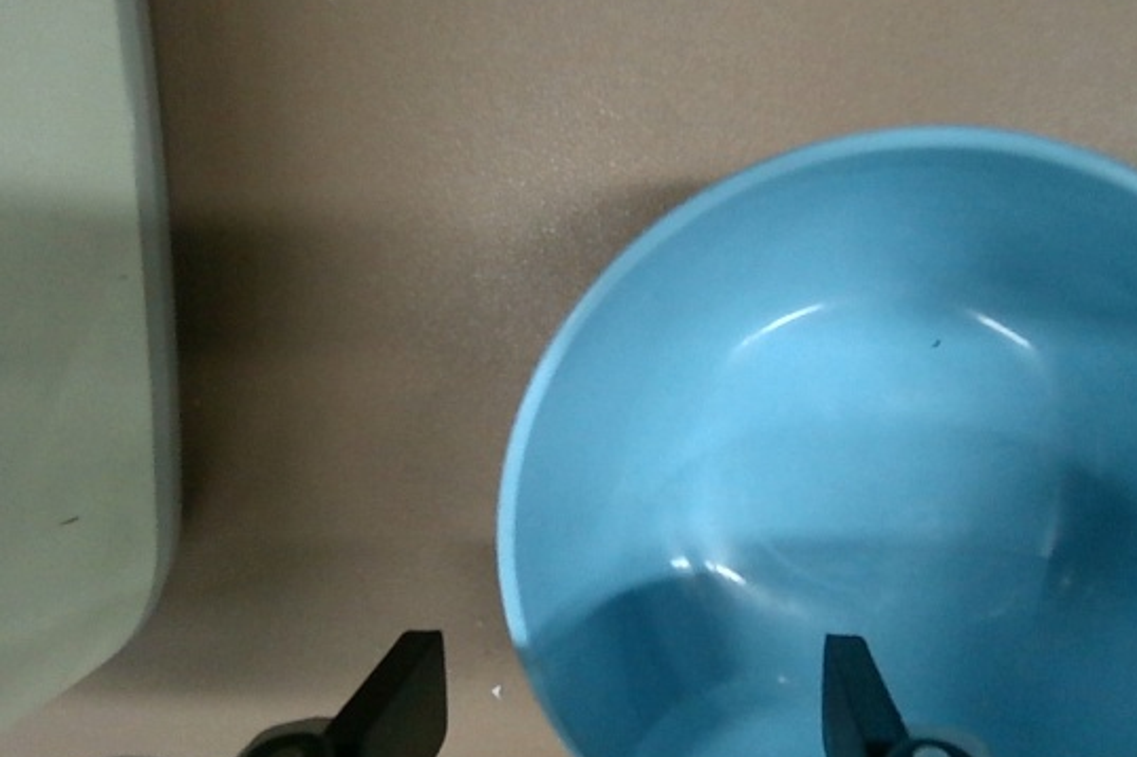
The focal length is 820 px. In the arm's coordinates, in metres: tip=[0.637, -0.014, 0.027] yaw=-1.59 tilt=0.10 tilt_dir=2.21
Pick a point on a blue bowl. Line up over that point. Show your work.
Blue bowl: at (945, 394)
Spot straight below the gripper: (631, 697)
Gap right in the picture: about 0.066 m
Gap up in the picture: about 0.057 m
Picture right, in the arm's axes = (cos(yaw), sin(yaw)) = (cos(-1.59), sin(-1.59)) = (-0.019, -1.000)
Picture up, in the arm's axes = (-sin(yaw), cos(yaw)) = (1.000, -0.019)
Move = gap right * picture right + gap up * picture up = 0.066 * (-0.019, -1.000) + 0.057 * (1.000, -0.019) = (0.056, -0.067) m
New position = tip + move = (0.637, -0.014) + (0.056, -0.067) = (0.693, -0.081) m
Distance to move = sqrt(0.056^2 + (-0.067)^2) = 0.087 m
Lined up already (within 0.02 m)? 0.087 >= 0.02, so no
